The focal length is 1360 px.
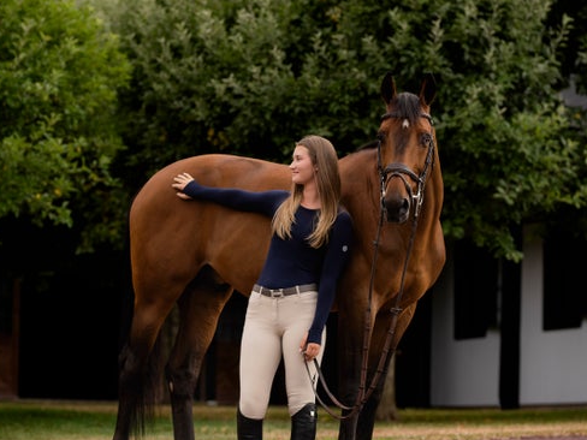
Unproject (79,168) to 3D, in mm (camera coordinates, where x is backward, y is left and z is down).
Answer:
(-16731, 2626, -629)

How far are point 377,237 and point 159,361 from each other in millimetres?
2032

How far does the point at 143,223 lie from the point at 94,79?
26.6 feet

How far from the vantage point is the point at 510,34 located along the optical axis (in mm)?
16237

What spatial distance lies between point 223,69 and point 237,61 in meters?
0.28

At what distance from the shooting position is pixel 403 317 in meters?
8.12

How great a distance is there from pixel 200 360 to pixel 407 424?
9348mm

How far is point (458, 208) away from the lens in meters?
16.5

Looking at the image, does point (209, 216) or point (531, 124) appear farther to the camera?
point (531, 124)

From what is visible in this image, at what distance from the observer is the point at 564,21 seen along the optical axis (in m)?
16.8

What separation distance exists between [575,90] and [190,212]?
11258 mm

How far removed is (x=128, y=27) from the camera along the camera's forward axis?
65.8ft

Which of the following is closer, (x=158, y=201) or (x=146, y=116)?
(x=158, y=201)

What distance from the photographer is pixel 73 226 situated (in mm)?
22193

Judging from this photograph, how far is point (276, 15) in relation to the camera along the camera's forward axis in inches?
680

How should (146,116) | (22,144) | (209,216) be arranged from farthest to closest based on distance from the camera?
(146,116) > (22,144) > (209,216)

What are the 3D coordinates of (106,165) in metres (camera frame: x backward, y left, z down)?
(-18.67, 2.57, -0.75)

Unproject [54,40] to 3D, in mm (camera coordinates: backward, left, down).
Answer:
(-16784, 2945, -2218)

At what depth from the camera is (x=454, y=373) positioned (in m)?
26.3

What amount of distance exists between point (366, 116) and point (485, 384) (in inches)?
401

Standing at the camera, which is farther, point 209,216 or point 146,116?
point 146,116

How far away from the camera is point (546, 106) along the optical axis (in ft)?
53.6

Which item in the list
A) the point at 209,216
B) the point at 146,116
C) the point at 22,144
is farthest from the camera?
the point at 146,116
